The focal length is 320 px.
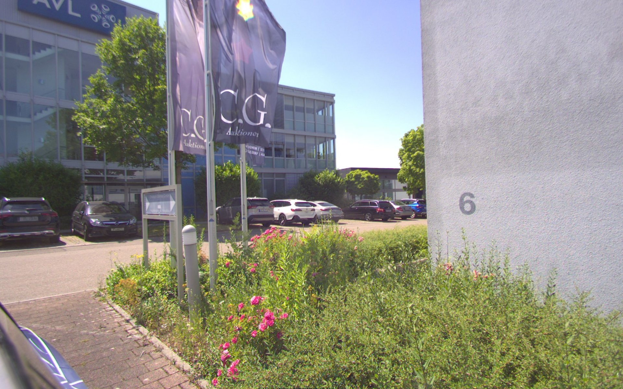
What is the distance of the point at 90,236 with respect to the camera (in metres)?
12.0

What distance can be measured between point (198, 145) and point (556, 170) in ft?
19.7

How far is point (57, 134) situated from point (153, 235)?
11921 mm

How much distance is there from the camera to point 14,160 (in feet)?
59.7

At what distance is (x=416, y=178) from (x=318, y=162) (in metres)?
9.49

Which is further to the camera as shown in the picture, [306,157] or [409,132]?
[409,132]

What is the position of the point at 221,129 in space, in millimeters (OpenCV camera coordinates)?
(-1254, -905, 4738)

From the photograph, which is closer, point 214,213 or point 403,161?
point 214,213

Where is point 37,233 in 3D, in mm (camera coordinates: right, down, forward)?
(-8985, 1306, 10819)

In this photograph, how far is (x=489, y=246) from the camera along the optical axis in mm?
5559

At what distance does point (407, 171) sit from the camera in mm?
35304

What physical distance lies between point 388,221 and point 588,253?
18471 millimetres

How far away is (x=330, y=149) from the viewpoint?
33430mm

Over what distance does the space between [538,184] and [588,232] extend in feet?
2.91

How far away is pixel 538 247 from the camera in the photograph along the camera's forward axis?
503cm

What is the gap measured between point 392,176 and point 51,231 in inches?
1804

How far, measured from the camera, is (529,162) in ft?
16.8

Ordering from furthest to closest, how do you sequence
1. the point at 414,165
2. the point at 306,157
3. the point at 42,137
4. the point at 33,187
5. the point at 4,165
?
the point at 306,157 → the point at 414,165 → the point at 42,137 → the point at 4,165 → the point at 33,187

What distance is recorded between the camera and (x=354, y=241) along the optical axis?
8220 millimetres

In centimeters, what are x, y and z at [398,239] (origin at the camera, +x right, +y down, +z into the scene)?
(268, 132, 944)

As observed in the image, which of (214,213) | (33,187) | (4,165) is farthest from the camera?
(4,165)

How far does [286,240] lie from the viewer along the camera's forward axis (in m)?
6.72

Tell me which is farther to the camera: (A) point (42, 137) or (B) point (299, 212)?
(A) point (42, 137)
